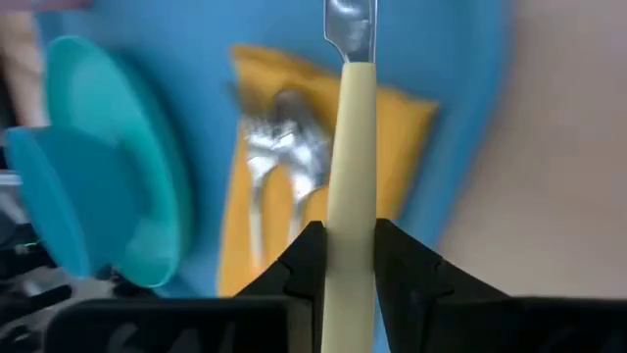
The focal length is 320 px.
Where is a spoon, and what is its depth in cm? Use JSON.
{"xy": [304, 141], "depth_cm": 17.1}
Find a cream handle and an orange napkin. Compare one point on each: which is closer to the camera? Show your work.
Cream handle: pixel (351, 210), depth ~ 9.8 cm
Orange napkin: pixel (272, 72), depth ~ 16.9 cm
Depths: 9.8 < 16.9
Closer to the camera: cream handle
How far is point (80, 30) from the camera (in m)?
0.315
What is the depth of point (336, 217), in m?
0.099
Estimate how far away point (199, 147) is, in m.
0.259
